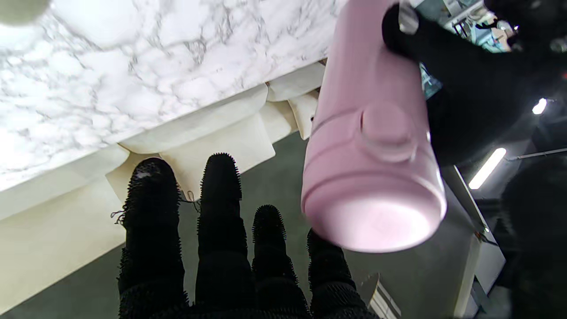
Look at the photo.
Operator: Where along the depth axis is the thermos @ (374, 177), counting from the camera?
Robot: 8.8 cm
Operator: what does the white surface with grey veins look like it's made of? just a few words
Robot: marble or a marble-look material
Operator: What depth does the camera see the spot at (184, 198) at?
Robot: 60.6 cm
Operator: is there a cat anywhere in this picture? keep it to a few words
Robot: no, no cat in view
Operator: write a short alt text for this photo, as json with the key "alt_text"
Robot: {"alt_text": "a pink bottle held by a black-gloved hand beside a white marble-patterned surface, with black gripper fingers in the foreground"}
